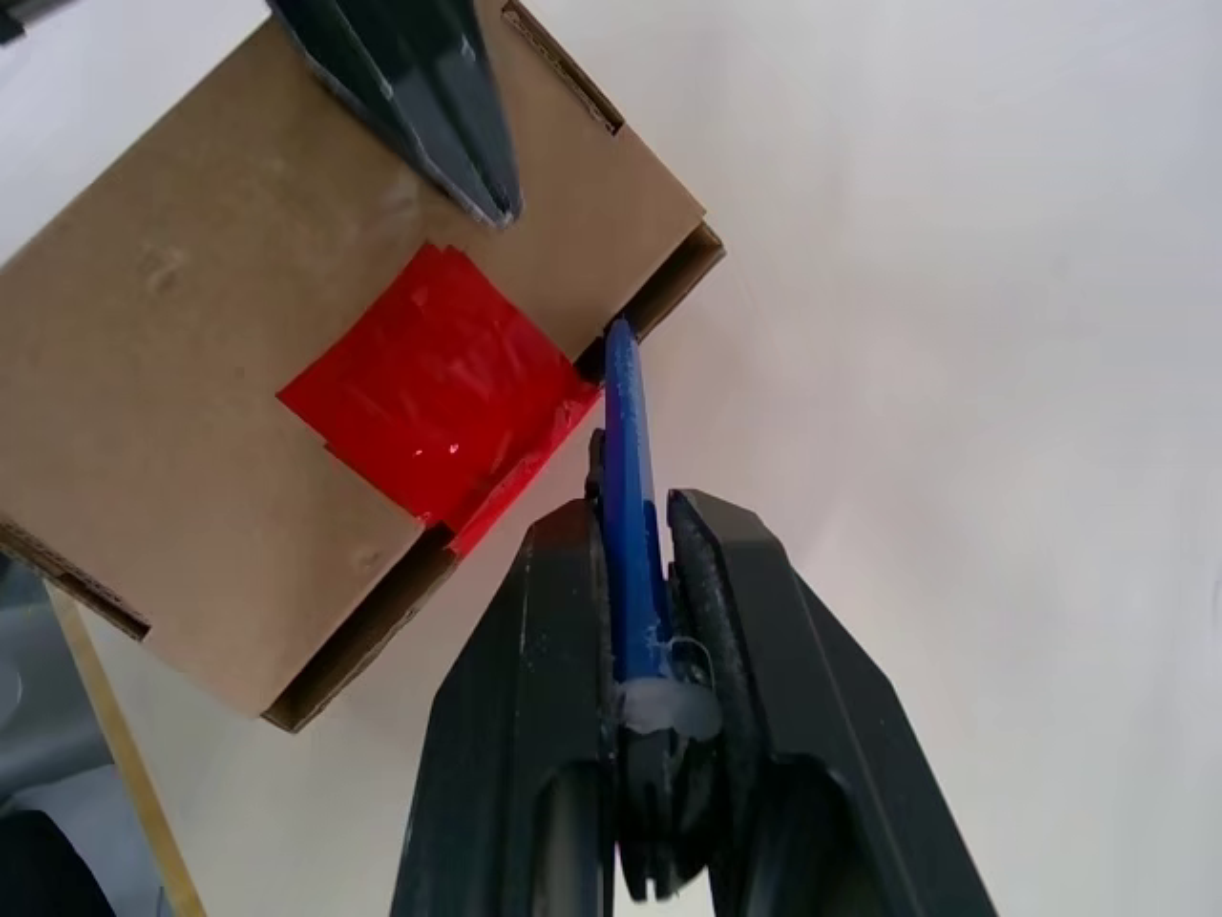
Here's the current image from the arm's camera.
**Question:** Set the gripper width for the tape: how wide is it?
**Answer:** 0.038 m

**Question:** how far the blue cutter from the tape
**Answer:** 0.051 m

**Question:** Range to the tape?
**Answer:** 0.124 m

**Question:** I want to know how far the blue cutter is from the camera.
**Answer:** 0.086 m

